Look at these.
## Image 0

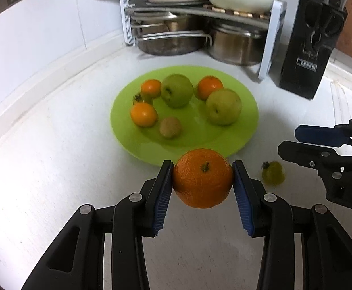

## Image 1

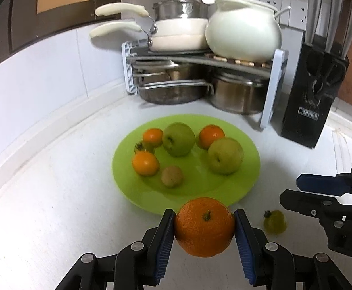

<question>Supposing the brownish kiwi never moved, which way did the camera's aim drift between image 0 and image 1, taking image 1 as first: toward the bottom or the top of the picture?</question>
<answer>the bottom</answer>
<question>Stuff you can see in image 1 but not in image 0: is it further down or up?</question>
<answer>up</answer>
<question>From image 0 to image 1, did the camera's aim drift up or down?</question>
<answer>up</answer>
